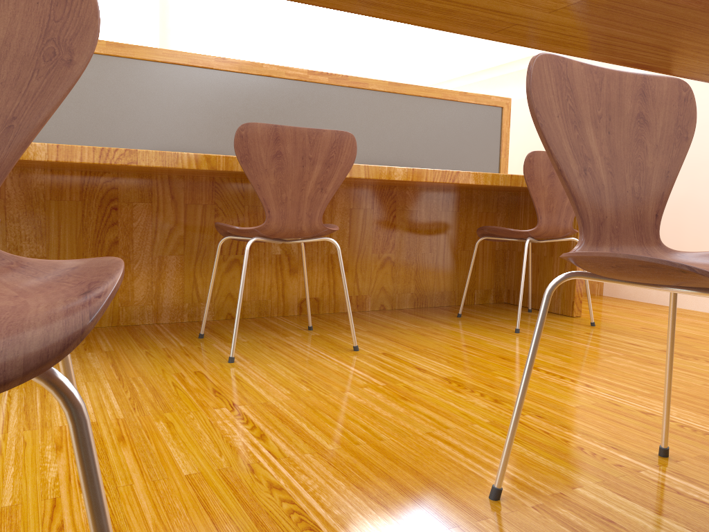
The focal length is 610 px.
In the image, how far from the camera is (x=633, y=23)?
362 mm

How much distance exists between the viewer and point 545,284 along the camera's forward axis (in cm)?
285

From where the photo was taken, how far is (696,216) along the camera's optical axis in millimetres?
2996

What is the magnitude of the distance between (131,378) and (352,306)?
4.13 feet

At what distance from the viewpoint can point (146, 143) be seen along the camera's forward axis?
228cm

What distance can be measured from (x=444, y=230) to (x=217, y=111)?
1.16 metres

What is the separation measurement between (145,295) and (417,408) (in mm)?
1297

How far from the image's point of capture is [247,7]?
26.8 ft

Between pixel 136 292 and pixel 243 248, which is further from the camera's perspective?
pixel 243 248

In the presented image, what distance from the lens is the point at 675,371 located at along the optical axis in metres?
1.80

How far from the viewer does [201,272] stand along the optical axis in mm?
2375

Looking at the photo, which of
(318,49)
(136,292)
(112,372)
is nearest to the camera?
(112,372)

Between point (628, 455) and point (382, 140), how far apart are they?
1878 millimetres

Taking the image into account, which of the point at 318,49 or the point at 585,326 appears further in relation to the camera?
the point at 318,49

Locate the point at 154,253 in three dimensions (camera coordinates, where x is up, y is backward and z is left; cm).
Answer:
(5, -229, 74)

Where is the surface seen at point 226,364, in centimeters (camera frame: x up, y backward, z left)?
(-28, -174, 36)

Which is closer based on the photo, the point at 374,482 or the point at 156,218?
the point at 374,482

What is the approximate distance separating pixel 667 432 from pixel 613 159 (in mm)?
527

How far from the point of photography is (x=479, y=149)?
3001 mm

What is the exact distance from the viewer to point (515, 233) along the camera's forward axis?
2.39 metres

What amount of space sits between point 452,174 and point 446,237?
2.00 feet

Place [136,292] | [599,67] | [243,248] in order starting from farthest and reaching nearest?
[243,248], [136,292], [599,67]

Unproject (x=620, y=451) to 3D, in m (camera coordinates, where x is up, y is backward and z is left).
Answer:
(-0.35, -1.17, -0.51)
